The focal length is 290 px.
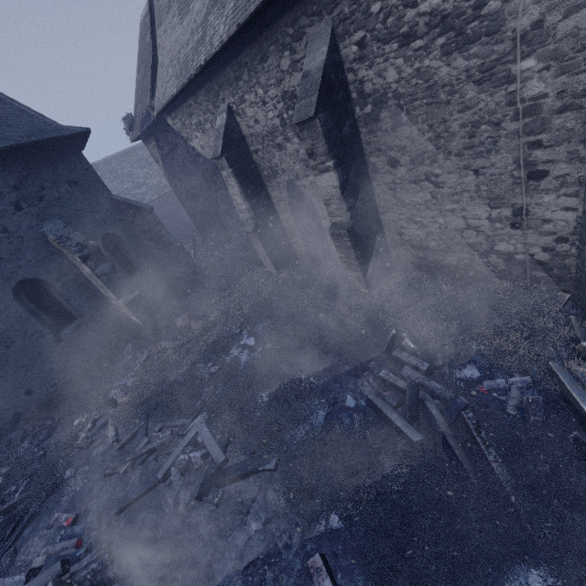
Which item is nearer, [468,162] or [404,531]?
[404,531]

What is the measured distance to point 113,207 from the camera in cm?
1147

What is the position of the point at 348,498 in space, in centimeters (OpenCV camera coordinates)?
(77, 286, 408)

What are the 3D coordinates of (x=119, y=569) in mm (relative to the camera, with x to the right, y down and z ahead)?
(-2922, 4664, 4934)

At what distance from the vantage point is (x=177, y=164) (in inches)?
610

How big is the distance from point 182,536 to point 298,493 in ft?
7.73

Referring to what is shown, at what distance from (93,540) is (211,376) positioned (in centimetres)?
384

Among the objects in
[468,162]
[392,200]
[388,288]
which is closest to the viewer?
[468,162]

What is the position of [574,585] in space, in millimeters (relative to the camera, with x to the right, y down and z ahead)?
(2868, 2980, 2984)

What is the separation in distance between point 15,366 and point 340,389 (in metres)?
10.0

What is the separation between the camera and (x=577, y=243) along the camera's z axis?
495 cm

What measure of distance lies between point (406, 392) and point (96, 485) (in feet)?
23.5

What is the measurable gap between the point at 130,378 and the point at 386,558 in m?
8.70

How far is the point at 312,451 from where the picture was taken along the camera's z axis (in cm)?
518

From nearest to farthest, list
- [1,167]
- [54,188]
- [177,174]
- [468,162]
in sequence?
[468,162] < [1,167] < [54,188] < [177,174]

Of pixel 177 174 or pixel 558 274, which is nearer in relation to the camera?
pixel 558 274

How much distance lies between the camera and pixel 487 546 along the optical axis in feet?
10.7

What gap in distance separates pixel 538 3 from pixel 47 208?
12135 millimetres

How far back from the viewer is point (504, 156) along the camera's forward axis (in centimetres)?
490

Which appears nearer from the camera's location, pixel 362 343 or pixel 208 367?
pixel 362 343

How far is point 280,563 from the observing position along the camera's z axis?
4176 millimetres

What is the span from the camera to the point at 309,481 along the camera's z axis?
476 centimetres

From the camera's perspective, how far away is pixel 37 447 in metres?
8.79
